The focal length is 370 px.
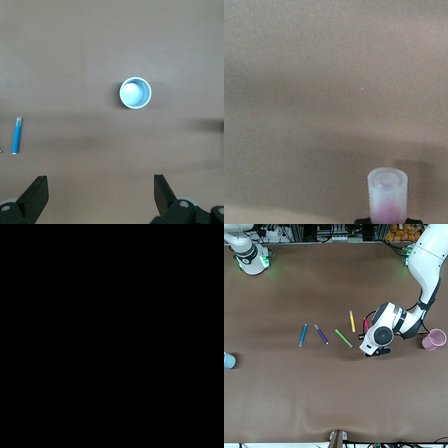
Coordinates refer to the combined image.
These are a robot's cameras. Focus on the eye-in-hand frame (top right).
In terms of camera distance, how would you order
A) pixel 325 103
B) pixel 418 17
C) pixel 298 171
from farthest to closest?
pixel 298 171 > pixel 325 103 > pixel 418 17

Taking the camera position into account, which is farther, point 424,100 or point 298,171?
point 298,171

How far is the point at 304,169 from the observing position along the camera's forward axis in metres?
0.168

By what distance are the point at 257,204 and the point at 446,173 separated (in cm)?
9.0

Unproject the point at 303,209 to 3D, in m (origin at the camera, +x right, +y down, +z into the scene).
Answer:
(-0.014, 0.046, 0.180)

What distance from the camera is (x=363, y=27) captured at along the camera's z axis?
129mm

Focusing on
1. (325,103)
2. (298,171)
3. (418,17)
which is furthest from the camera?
(298,171)

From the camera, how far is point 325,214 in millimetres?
179

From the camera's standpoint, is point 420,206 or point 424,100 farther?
point 420,206

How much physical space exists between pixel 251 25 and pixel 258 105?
0.107 feet

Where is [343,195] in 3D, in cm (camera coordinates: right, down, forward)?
(0.4, 3.8, 17.0)

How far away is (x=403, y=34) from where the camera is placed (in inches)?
4.99

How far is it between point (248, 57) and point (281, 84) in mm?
15

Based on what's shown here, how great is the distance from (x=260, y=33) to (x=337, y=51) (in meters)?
0.028

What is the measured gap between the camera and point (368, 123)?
148 mm

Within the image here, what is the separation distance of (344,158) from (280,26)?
0.059 metres

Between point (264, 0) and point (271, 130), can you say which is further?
point (271, 130)

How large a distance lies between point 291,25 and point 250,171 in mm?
73

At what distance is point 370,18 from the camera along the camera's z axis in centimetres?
12.7

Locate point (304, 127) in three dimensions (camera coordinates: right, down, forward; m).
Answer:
(-0.012, 0.006, 0.156)

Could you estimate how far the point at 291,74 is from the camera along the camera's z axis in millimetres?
145

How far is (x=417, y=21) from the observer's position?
123mm

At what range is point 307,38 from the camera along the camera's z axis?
0.447 feet
